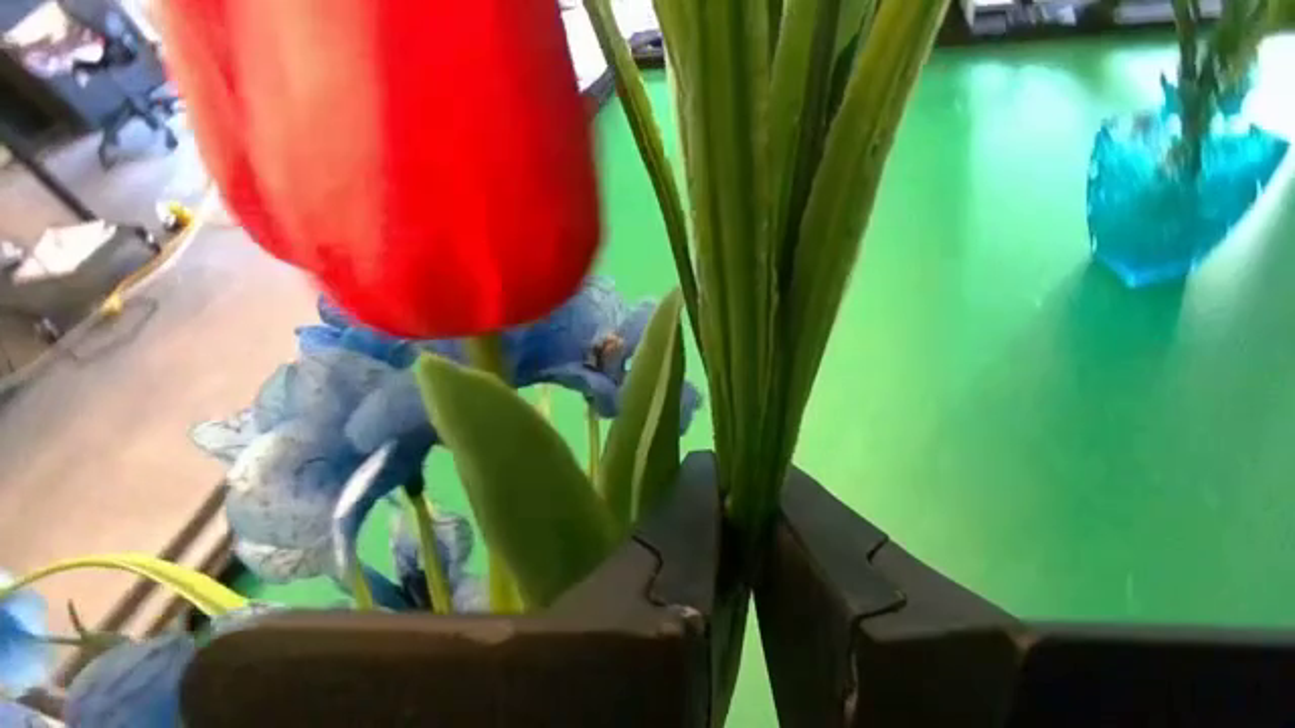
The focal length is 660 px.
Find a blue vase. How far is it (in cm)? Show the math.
Pixel: (1166, 211)
Endpoints: (1103, 127), (1226, 229)
Apparent size = √((1226 − 1103)² + (229 − 127)²) = 160 px
True size ≈ 9.4 cm
Distance from the camera = focal length × true size / apparent size = 660 × 9.4 / 160 = 38.8 cm
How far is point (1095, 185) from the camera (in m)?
0.415
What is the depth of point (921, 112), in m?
0.623
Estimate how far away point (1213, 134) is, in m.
0.371
